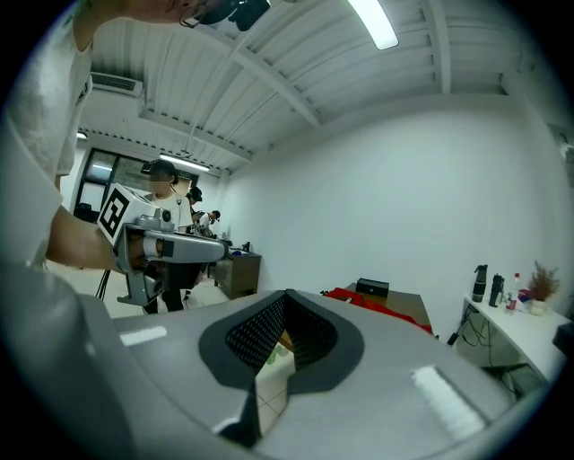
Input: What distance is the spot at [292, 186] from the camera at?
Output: The camera is 184.4 cm from the spot at [292, 186].
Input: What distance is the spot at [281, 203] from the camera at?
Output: The camera is 196.3 cm from the spot at [281, 203].
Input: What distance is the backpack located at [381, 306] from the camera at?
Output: The camera is 46.4 cm from the backpack located at [381, 306].
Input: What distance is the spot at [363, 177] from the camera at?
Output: The camera is 119.8 cm from the spot at [363, 177].
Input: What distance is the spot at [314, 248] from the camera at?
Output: The camera is 149.1 cm from the spot at [314, 248].
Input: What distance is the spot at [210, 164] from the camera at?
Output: The camera is 351.4 cm from the spot at [210, 164].
